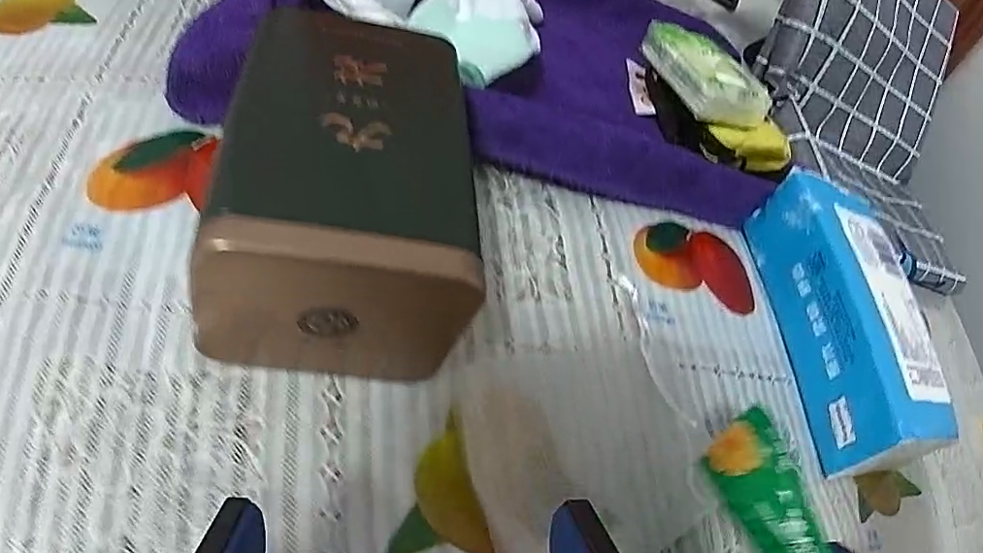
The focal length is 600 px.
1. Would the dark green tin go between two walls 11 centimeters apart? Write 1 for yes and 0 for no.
1
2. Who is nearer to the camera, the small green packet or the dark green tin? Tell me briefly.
I'd say the dark green tin.
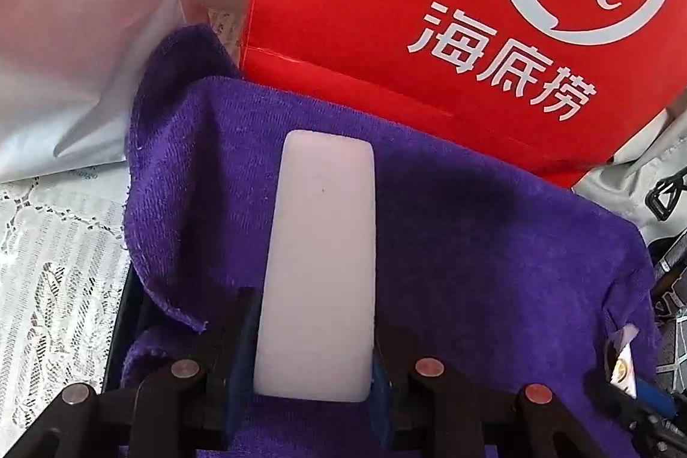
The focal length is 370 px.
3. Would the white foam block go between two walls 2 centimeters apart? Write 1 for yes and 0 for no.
0
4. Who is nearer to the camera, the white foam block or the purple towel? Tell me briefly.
I'd say the white foam block.
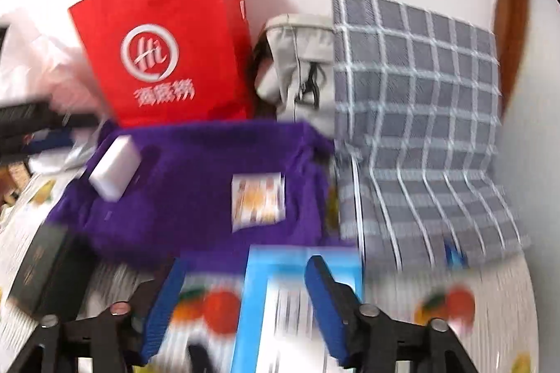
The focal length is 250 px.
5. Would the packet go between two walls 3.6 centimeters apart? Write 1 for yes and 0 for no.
0
